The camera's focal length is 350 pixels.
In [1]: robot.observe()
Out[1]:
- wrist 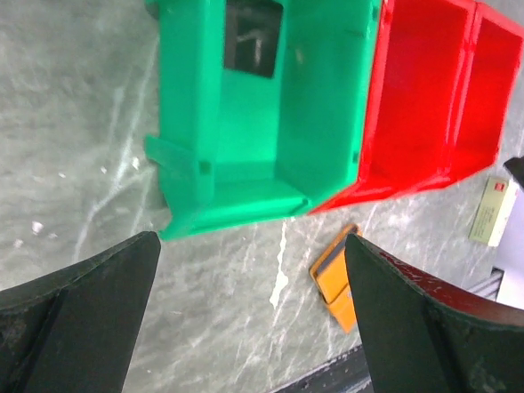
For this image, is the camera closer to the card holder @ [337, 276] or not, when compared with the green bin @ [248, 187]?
no
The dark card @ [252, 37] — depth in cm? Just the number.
24.8
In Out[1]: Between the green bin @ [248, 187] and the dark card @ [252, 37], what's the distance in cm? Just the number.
10.7
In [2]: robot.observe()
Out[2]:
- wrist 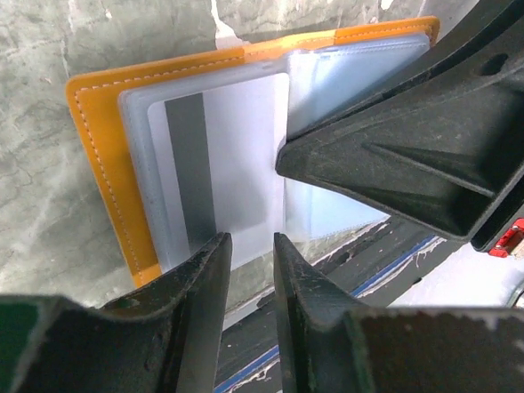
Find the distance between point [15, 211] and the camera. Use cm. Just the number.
10.9
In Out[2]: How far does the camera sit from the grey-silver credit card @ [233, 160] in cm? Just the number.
13.4
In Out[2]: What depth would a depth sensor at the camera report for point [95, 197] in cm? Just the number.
12.1
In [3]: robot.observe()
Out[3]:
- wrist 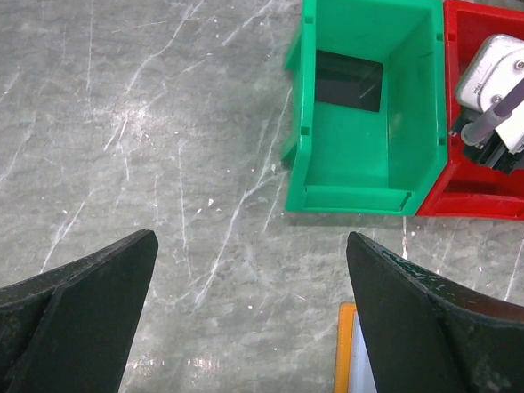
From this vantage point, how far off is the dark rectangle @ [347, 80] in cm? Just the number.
35.0
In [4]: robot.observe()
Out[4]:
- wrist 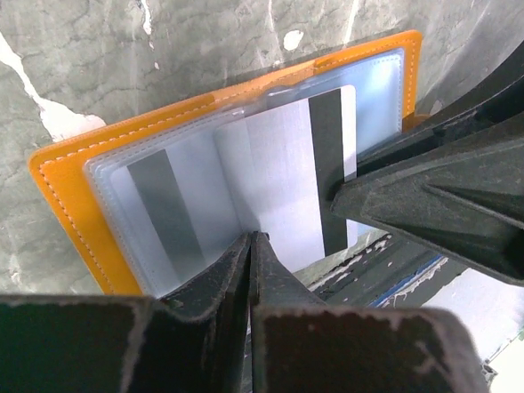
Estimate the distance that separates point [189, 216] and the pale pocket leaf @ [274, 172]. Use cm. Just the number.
3.6
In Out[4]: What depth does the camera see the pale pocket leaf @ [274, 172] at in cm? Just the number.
13.5
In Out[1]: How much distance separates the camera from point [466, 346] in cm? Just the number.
6.0
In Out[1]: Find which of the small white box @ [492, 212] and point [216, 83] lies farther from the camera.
small white box @ [492, 212]
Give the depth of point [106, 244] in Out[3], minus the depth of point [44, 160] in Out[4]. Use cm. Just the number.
20.5
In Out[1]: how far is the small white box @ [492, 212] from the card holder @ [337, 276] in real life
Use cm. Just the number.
37.8
